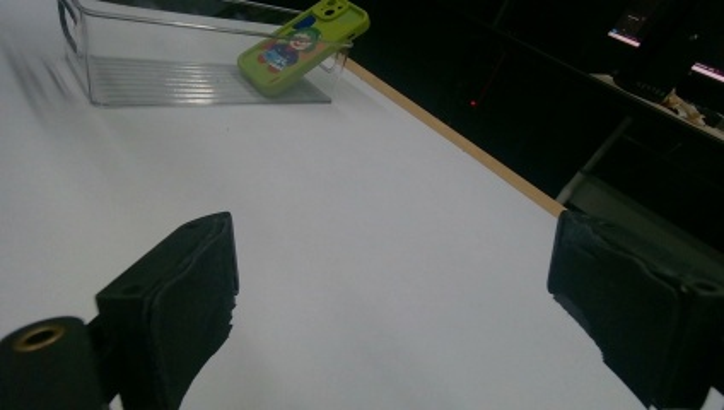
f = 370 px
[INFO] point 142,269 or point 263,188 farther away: Point 263,188
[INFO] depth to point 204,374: 0.169 m
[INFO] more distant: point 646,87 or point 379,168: Point 646,87
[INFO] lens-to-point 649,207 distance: 1.494 m
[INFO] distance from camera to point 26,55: 0.316 m
